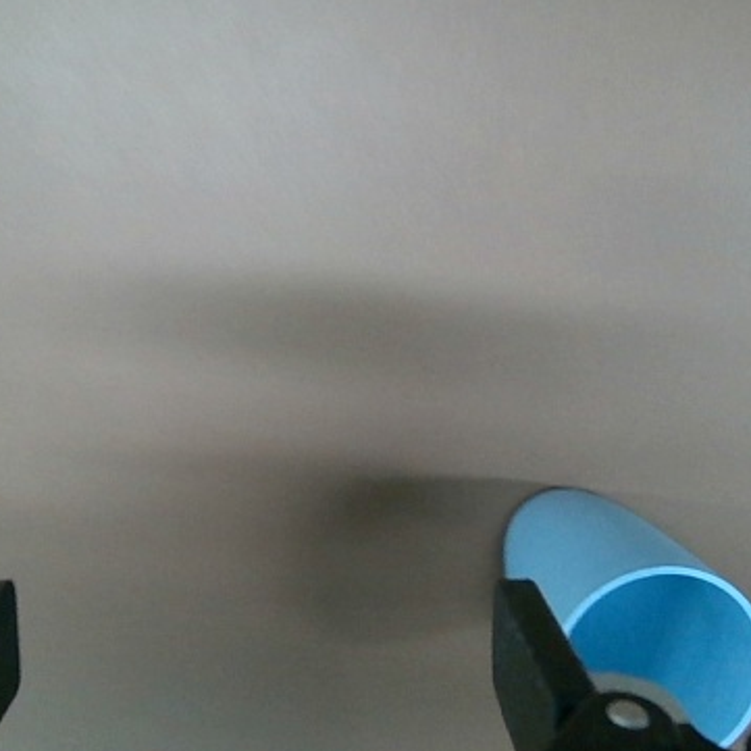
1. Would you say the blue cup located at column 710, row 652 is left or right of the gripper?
Right.
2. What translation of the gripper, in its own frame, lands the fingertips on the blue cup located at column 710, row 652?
6.2 in right, 3.1 in down, 4.7 in forward.
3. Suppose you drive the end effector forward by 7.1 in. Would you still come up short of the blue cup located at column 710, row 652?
No.
